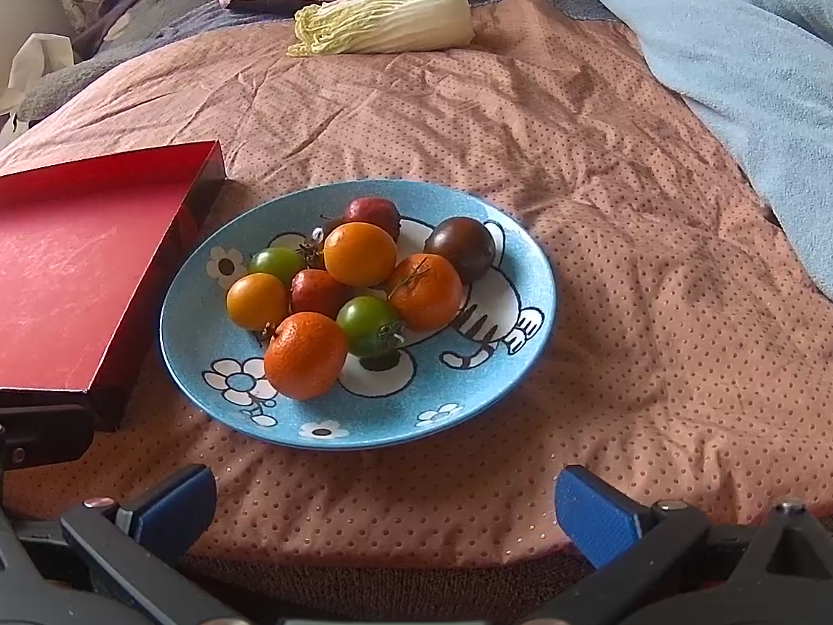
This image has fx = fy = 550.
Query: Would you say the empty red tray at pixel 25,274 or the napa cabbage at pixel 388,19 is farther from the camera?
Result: the napa cabbage
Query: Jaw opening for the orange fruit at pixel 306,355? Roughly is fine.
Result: 3 cm
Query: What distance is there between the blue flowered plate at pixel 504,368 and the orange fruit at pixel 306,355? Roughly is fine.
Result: 9 cm
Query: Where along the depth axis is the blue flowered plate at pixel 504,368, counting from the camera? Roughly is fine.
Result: 24 cm
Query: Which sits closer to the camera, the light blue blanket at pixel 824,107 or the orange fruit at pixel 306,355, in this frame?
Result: the orange fruit
